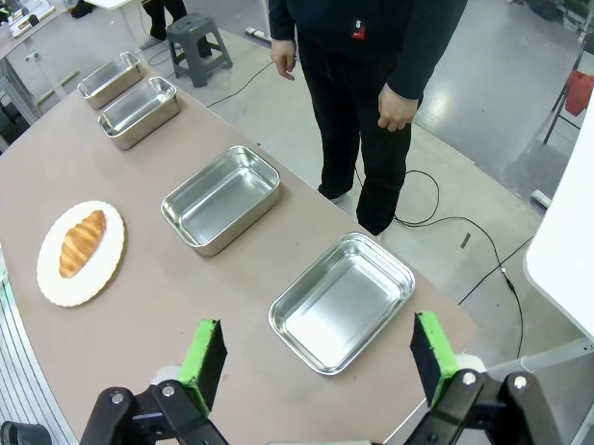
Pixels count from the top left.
Determine whether the surface at column 123, row 284 or the surface at column 225, row 61 is closer to the camera.
Answer: the surface at column 123, row 284
is the surface at column 371, row 185 behind the surface at column 123, row 220 depth-wise
Answer yes or no.
Answer: yes
What's the as-the-crow-flies distance from the surface at column 123, row 220 to the surface at column 123, row 284? No need to be exact.
Answer: 13 centimetres
what depth is the surface at column 457, row 239 at
No need to be exact.
Answer: 147 centimetres
Let me know the depth of the surface at column 466, row 335. No need to be exact.
Answer: 45 centimetres
Could you estimate how far the surface at column 63, row 83 is from the camera? No need to be exact.
Answer: 241 centimetres
